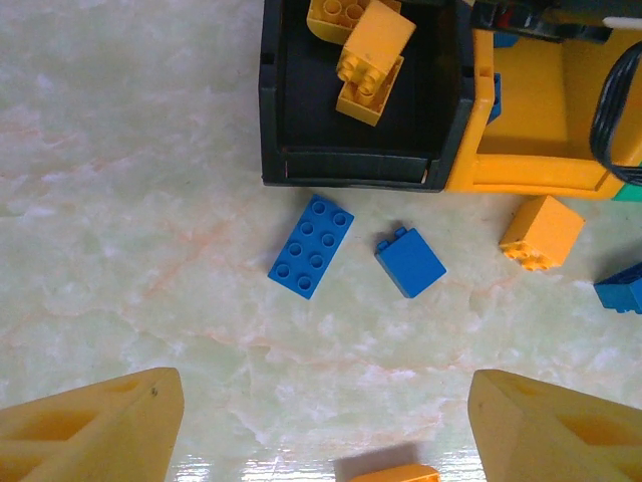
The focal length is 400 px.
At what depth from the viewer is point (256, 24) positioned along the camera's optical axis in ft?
0.980

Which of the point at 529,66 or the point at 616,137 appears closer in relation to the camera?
the point at 616,137

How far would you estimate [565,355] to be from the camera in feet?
0.937

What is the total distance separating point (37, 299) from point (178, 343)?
0.099 m

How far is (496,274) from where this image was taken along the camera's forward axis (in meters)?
0.289

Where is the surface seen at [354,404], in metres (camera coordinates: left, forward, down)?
(-0.023, 0.270, 0.112)

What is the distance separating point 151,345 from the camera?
10.41 inches

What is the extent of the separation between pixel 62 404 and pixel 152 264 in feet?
0.691

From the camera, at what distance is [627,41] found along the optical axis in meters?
0.254

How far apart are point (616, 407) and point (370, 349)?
0.692 ft

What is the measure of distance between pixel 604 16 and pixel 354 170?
0.153 m

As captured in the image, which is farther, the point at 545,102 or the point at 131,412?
the point at 545,102

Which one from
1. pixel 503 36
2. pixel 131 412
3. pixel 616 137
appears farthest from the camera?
pixel 503 36

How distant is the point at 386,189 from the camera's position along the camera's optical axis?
263mm

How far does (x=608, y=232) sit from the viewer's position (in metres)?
0.300

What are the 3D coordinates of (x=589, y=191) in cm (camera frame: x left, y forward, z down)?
(-18.2, 26.5, -3.4)

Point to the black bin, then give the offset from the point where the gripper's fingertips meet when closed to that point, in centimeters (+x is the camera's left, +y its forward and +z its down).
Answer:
(269,121), offset (3.1, 12.9, -9.8)

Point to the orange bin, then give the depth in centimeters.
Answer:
(532, 176), 25.9 centimeters

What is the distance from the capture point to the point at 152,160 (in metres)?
0.280
